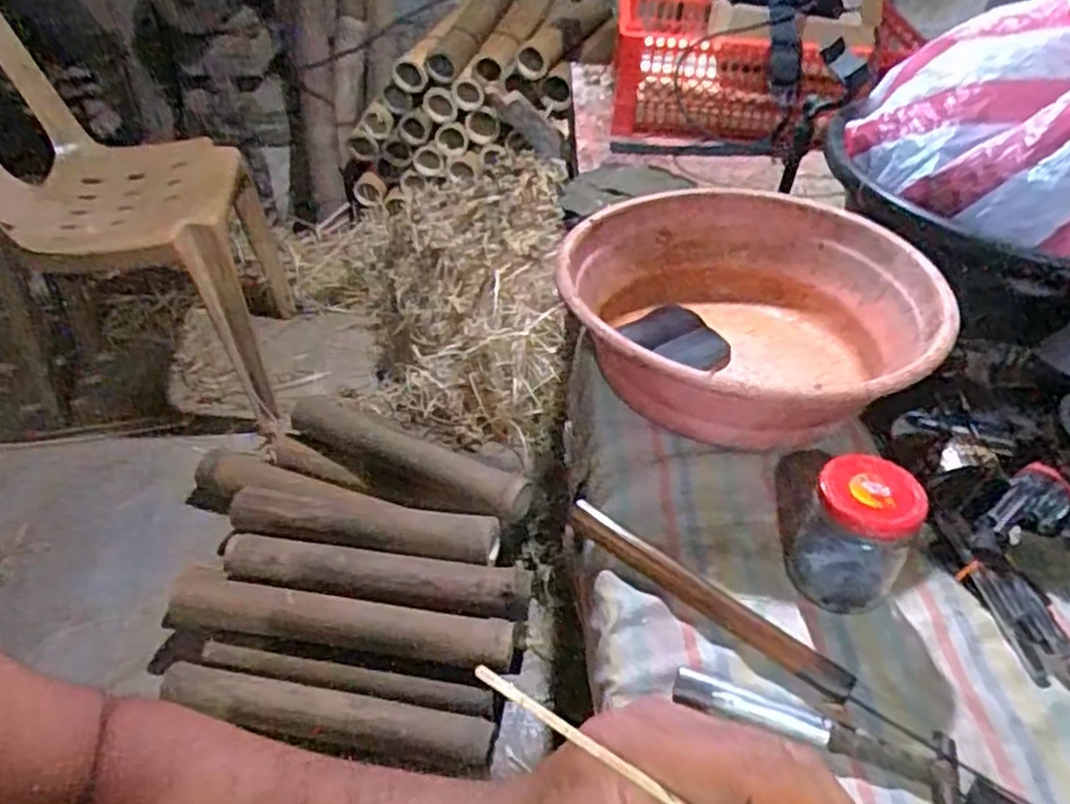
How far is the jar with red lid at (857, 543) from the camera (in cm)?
51.7
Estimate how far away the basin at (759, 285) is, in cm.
68.7
